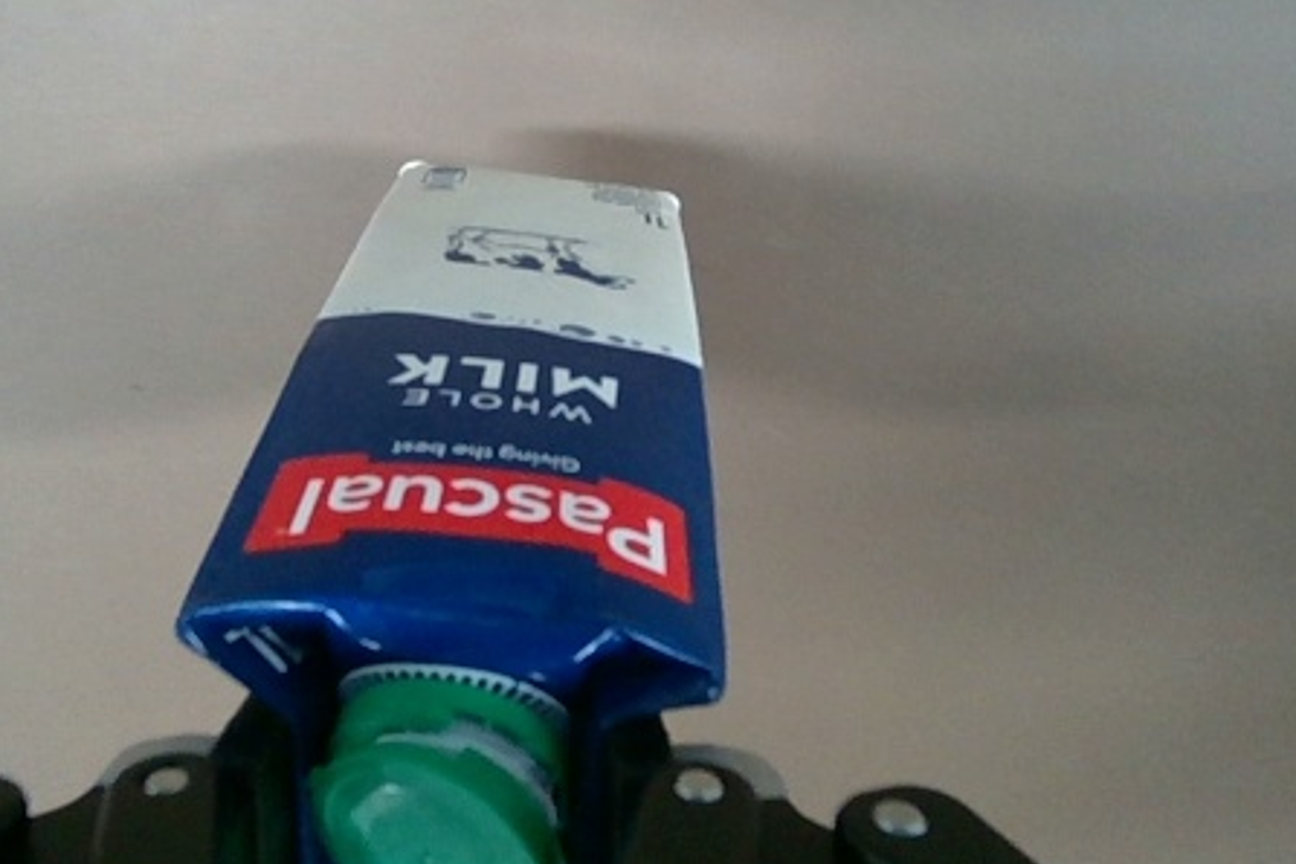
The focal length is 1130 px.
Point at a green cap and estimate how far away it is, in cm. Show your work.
Pixel: (436, 787)
Edges: (332, 753), (562, 857)
Size in pixels = sqrt((562 - 332)^2 + (857 - 753)^2) = 252 px
Real size ≈ 2.9 cm
Distance from the camera = focal length * real size / size in pixels = 1130 * 2.9 / 252 = 13.0 cm
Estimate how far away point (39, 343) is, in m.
0.415
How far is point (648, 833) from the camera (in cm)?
10.8
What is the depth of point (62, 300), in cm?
40.9
